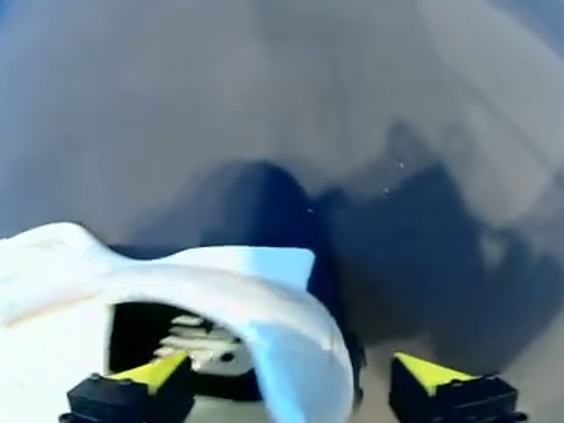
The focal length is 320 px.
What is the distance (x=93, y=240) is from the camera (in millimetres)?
181

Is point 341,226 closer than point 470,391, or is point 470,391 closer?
point 470,391

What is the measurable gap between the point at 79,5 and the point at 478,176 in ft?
1.102

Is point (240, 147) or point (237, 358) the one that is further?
point (240, 147)

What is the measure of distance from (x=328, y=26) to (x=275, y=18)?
3.5 centimetres

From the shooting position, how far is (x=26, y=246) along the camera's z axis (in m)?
0.178

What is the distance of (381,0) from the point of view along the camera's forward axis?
0.613 ft

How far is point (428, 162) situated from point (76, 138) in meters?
0.232

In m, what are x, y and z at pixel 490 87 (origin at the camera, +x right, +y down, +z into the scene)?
(0.149, -0.094, 0.185)

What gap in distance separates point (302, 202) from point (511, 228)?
0.486ft

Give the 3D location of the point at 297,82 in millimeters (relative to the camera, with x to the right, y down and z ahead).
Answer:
(9, -79, 185)

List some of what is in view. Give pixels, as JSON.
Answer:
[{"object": "shoe", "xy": [26, 322]}]

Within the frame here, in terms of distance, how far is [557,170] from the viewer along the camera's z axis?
183 mm

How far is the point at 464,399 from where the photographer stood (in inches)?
2.52

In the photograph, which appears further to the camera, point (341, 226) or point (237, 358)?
point (341, 226)

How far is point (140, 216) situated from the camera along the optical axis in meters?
0.183

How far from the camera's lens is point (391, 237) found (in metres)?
0.182

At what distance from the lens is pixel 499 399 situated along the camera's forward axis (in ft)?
0.195
